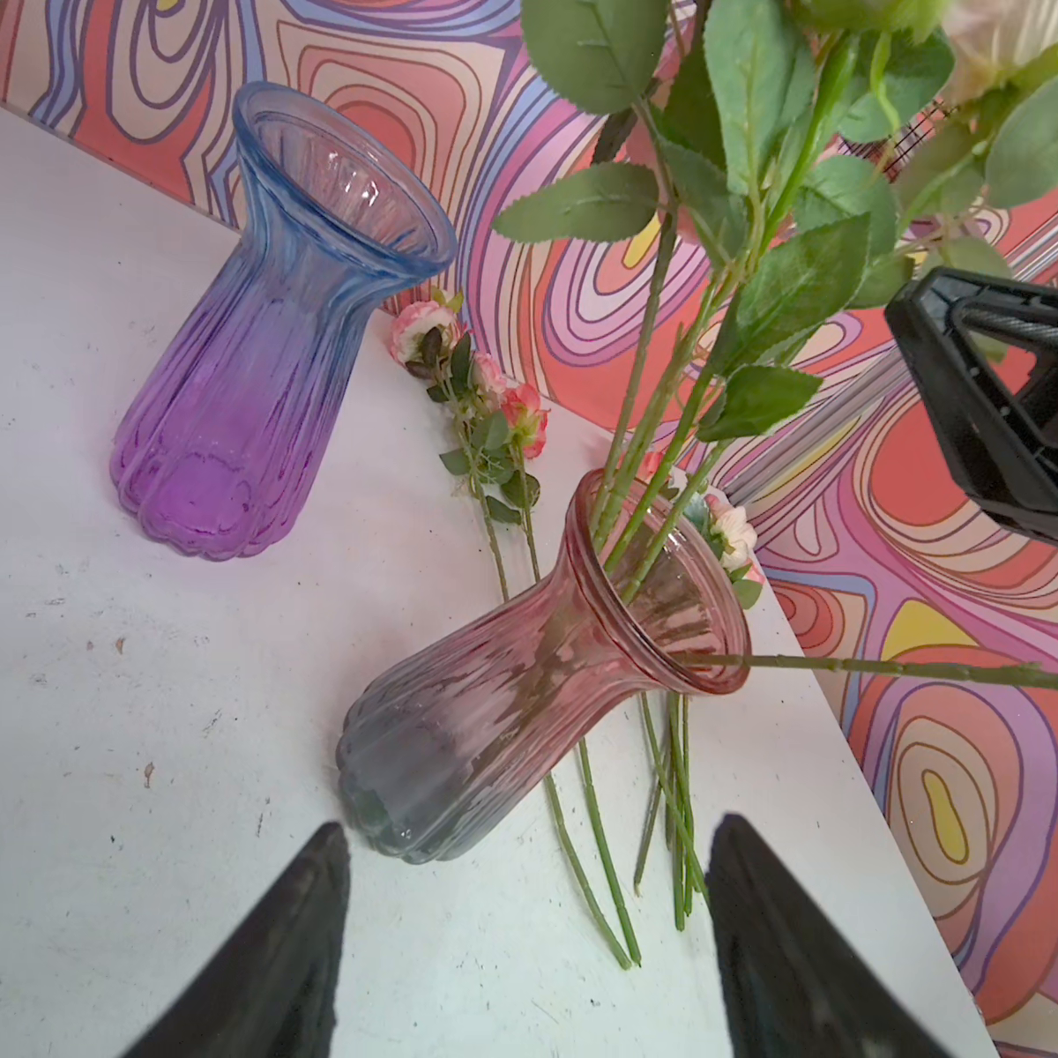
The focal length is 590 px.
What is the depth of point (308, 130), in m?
0.269
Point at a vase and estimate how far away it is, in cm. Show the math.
Pixel: (223, 431)
Opposite edges: (209, 557), (360, 130)
Size in the image = sqrt((360 - 209)**2 + (557 - 130)**2) = 453 px
True size ~ 22.7 cm
Depth = focal length * true size / size in the image = 590 * 22.7 / 453 = 29.6 cm
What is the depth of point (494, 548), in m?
0.522
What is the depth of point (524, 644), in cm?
26.1
